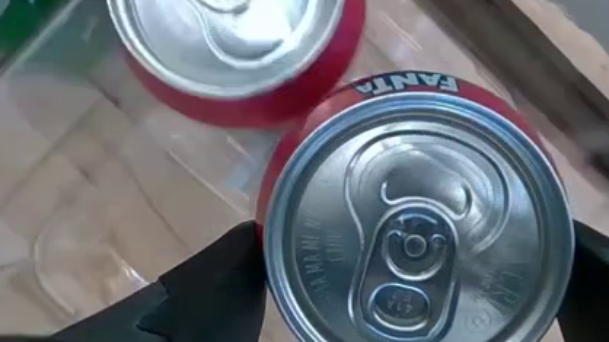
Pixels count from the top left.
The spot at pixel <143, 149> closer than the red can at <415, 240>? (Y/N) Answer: N
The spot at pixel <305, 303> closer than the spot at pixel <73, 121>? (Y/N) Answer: Y
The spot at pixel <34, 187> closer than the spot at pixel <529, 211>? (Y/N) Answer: N
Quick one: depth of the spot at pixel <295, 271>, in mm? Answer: 85
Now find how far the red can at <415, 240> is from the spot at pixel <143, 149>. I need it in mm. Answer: 188
